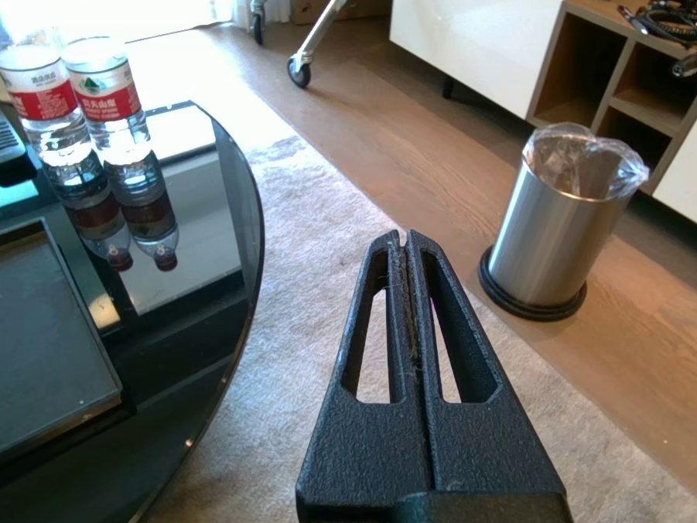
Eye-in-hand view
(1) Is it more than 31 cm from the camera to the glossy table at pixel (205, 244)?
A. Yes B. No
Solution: A. Yes
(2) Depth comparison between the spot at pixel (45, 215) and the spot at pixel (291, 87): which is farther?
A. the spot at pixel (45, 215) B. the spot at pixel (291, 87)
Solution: B. the spot at pixel (291, 87)
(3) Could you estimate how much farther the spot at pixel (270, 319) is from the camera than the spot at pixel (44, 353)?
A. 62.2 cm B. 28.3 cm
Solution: A. 62.2 cm
